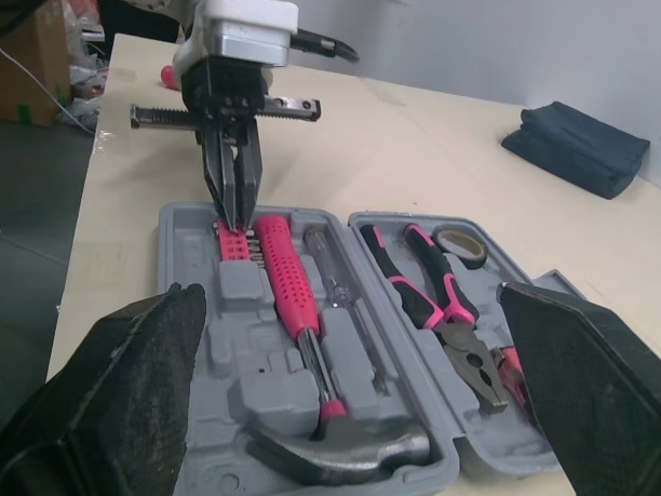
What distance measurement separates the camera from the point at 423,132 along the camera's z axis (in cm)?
60.8

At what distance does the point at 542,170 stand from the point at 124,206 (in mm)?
553

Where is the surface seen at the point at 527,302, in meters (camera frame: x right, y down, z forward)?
(0.040, 0.011, 0.088)

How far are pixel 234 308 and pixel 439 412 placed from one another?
0.113 metres

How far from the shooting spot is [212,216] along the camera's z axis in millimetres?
279

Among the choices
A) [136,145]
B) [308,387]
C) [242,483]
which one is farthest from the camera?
[136,145]

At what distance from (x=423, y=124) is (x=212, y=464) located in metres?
0.574

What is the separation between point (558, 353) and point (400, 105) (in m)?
0.663

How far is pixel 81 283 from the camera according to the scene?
230 mm

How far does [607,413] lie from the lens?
0.210ft

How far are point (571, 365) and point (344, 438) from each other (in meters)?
0.125

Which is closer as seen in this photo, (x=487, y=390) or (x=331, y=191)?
(x=487, y=390)

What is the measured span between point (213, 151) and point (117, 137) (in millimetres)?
154

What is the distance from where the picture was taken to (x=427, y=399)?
20.2 cm

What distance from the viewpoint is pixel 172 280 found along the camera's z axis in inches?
8.68

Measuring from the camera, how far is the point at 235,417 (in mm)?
179

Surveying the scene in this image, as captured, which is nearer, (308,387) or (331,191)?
(308,387)

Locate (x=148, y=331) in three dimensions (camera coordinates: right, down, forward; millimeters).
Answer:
(-30, 13, 69)

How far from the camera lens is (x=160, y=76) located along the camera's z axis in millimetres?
516

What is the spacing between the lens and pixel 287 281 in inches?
9.51

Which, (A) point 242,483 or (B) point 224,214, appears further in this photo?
(B) point 224,214

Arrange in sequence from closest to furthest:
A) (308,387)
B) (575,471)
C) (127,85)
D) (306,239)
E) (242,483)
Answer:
(575,471) < (242,483) < (308,387) < (306,239) < (127,85)

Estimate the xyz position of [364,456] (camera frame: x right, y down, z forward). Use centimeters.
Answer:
(1.4, 8.5, 17.3)
